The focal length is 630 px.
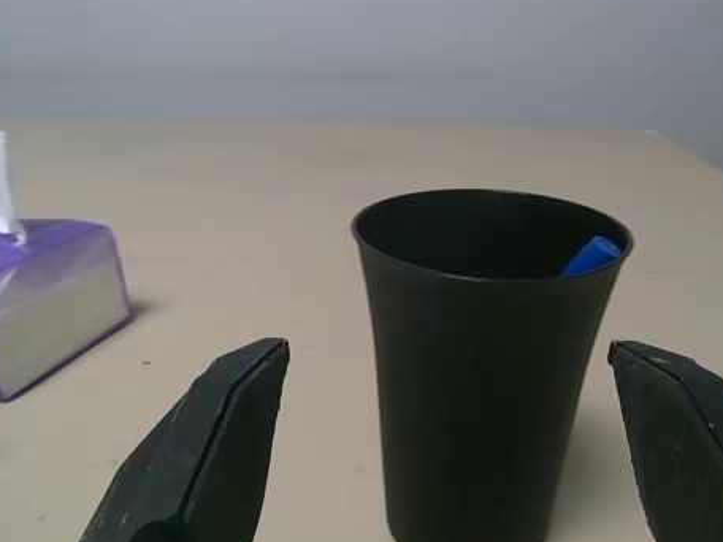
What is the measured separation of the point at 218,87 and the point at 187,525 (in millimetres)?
1267

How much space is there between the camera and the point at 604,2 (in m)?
1.157

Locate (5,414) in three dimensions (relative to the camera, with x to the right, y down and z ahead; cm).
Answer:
(-17.1, 6.9, 30.1)

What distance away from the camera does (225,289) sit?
436 millimetres

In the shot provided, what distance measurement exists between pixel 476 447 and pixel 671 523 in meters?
0.092

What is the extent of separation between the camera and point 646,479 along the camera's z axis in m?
0.103

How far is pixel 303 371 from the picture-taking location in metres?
0.336

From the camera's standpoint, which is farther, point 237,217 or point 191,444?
point 237,217

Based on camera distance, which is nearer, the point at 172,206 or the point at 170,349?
the point at 170,349

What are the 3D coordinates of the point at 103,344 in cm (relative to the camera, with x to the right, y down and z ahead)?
(-14.9, 4.3, 36.5)

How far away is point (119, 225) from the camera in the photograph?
56.2 centimetres

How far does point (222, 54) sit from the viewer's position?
123.0 cm

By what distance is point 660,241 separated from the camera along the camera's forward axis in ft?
1.742

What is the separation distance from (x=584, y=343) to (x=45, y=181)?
681 millimetres

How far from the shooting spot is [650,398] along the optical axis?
10.5 cm

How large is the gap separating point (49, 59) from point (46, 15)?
8.1cm

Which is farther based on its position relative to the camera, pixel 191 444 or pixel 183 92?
pixel 183 92

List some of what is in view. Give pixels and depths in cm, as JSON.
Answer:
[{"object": "black cup", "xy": [487, 370], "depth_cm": 16.9}]
